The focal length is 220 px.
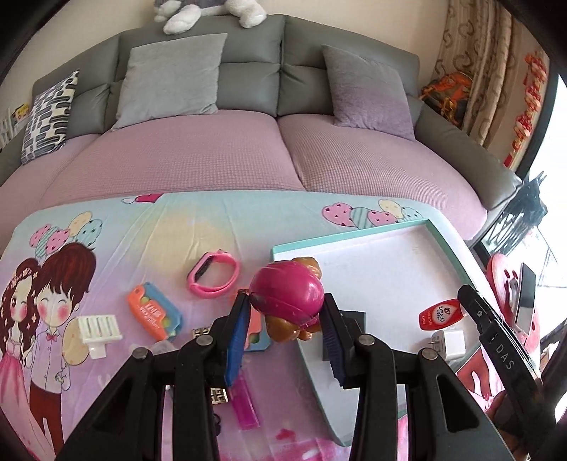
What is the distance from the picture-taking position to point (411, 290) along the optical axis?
0.865ft

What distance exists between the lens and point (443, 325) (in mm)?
163

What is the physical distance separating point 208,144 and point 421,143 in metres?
0.897

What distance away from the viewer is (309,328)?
0.381ft

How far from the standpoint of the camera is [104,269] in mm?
225

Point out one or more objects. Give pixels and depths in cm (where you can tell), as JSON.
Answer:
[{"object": "teal tray", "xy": [444, 246], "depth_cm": 29.9}, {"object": "pink-helmeted puppy toy", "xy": [289, 296], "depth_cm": 9.9}, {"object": "black charger", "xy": [360, 320]}]

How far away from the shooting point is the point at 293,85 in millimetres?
717

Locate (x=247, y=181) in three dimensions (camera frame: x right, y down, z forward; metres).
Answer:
(-0.069, -0.123, 0.413)

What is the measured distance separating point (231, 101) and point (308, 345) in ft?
2.748

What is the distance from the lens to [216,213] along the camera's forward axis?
0.317 m

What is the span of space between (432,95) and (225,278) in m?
1.483

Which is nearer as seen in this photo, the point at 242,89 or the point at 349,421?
the point at 349,421

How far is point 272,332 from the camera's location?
10.8cm

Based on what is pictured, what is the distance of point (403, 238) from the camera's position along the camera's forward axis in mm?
327

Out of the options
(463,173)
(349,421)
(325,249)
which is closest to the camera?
(349,421)

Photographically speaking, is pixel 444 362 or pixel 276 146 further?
pixel 276 146

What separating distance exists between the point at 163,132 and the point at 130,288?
0.493 meters

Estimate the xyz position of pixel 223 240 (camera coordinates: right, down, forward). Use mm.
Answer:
(-79, -5, 286)
